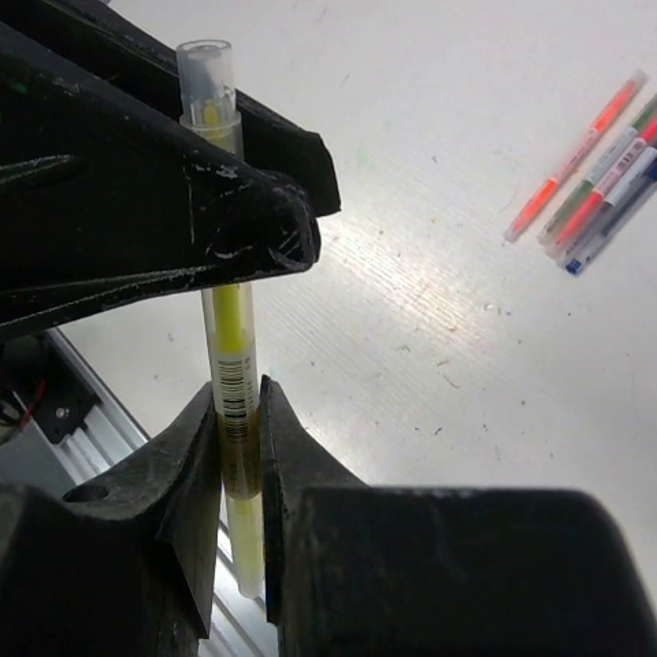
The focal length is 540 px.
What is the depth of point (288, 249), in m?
0.081
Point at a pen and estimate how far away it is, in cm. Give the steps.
Pixel: (635, 82)
Edges: (507, 240), (643, 72)
Size in the image = √((643 - 507)² + (240 - 72)²) = 216 px
Physical size ≈ 15.8 cm
Depth = focal length · physical size / size in the image = 540 · 15.8 / 216 = 39.5 cm
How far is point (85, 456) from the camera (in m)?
0.542
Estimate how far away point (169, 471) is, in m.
0.083
